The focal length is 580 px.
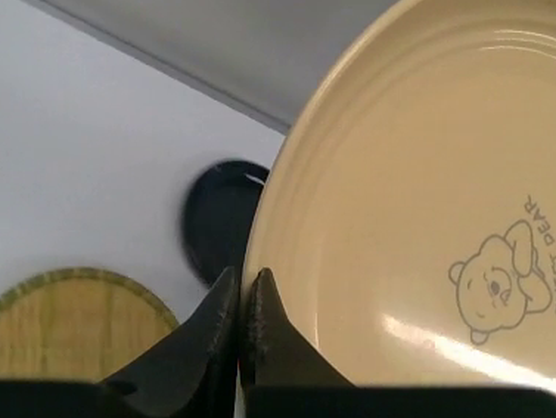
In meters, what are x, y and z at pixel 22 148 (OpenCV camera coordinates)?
(-0.207, -0.049, 0.466)

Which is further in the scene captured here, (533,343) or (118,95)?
(118,95)

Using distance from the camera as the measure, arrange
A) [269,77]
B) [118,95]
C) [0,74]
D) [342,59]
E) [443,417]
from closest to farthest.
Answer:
[443,417] → [342,59] → [0,74] → [118,95] → [269,77]

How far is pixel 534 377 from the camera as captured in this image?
0.643 ft

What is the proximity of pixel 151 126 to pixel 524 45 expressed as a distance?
420 mm

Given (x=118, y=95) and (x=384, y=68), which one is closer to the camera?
(x=384, y=68)

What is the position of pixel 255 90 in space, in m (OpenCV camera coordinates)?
(-0.024, -0.129, 0.633)

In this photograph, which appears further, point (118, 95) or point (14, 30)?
point (118, 95)

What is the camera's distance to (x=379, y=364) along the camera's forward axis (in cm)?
17.5

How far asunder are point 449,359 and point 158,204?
381mm

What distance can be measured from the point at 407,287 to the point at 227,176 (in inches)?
15.82

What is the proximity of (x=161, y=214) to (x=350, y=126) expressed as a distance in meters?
0.380

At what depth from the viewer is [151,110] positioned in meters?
0.557

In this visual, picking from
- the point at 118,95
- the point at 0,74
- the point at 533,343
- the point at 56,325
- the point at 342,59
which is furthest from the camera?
the point at 118,95

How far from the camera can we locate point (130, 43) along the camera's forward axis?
0.577 meters

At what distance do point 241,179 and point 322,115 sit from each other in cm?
42.8

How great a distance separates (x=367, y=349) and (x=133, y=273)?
346mm

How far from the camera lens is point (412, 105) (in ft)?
0.570

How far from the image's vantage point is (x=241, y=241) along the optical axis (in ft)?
1.838

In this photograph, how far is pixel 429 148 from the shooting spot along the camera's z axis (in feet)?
0.582

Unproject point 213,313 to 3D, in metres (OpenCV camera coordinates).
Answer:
(-0.012, 0.019, 0.108)

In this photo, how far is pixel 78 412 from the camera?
0.108ft

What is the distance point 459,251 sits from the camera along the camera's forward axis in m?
0.184
